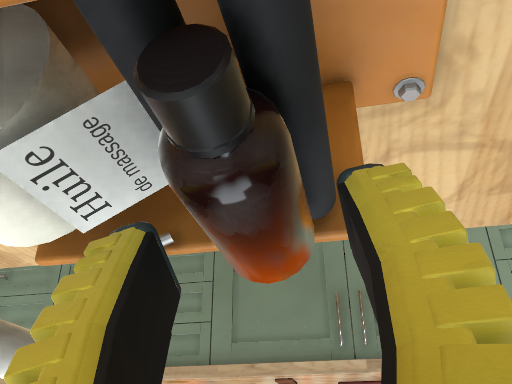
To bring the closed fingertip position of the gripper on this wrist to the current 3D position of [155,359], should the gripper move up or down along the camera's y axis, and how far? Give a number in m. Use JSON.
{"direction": "down", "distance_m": 0.026}

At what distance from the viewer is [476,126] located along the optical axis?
314mm

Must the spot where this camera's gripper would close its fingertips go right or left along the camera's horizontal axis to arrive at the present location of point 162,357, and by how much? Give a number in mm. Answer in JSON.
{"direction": "left", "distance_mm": 24}

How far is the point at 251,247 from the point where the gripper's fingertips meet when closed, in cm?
1.6

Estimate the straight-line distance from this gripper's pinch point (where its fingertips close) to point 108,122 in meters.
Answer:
0.064

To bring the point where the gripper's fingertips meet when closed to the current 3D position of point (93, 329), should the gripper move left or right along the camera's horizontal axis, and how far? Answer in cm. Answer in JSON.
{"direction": "left", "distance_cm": 3.4}

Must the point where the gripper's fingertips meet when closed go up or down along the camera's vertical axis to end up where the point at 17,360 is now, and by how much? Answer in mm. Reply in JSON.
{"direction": "down", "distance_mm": 18}

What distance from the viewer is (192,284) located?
165.9 centimetres

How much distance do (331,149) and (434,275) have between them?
15.7 centimetres

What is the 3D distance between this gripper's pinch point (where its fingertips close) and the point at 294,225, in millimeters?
24

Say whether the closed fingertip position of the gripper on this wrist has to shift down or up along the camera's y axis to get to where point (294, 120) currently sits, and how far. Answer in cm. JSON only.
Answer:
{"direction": "up", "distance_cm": 3.9}

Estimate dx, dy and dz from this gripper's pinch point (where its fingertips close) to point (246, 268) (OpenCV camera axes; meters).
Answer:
(-0.003, 0.013, 0.036)

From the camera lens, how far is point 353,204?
0.388ft

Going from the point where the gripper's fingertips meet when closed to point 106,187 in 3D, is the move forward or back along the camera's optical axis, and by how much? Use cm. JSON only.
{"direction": "forward", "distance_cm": 3.8}

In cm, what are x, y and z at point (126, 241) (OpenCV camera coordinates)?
(-3.7, 1.4, 13.1)

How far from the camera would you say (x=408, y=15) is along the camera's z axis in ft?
0.715

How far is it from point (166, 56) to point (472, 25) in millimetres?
194

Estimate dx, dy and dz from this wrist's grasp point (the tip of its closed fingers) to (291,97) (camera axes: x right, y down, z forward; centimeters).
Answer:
(1.1, -4.4, 0.1)

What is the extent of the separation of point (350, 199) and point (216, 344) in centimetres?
151.3

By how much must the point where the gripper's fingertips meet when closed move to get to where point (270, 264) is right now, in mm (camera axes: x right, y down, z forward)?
(6, 11, 32)
